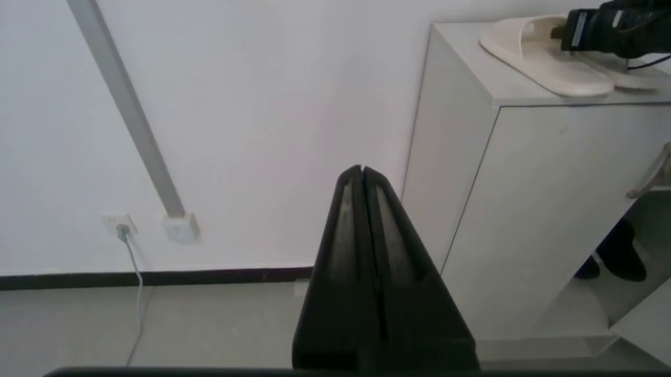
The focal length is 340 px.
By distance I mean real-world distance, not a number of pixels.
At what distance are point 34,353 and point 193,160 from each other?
32.86 inches

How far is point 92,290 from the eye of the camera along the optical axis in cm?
119.2

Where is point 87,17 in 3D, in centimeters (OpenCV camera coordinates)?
(-44.6, -31.8, 62.2)

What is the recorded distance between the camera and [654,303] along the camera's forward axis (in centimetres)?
81.6

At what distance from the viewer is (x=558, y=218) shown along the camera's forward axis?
56.8 centimetres

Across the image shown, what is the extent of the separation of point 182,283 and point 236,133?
2.200 ft

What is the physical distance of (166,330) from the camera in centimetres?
109.8

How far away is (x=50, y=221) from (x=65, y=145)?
1.040ft

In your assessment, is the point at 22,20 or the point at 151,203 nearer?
the point at 22,20

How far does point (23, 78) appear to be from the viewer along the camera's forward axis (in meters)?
0.703

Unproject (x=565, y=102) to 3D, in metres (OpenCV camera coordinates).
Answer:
(0.284, -0.110, 0.417)

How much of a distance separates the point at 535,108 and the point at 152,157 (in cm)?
79.5

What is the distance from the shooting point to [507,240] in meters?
0.602

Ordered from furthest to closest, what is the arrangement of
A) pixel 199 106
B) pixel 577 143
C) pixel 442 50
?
pixel 199 106 > pixel 442 50 > pixel 577 143

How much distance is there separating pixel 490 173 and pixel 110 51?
71.9cm

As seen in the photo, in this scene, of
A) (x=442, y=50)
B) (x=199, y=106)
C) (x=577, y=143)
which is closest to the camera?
(x=577, y=143)

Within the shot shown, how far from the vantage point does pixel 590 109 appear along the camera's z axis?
0.426 m

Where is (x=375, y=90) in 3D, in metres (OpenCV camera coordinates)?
(0.092, -0.221, 0.747)

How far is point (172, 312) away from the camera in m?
1.138

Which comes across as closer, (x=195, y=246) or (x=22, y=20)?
(x=22, y=20)

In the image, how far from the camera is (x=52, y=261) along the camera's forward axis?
43.66 inches

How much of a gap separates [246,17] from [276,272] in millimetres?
806

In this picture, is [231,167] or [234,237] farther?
[234,237]
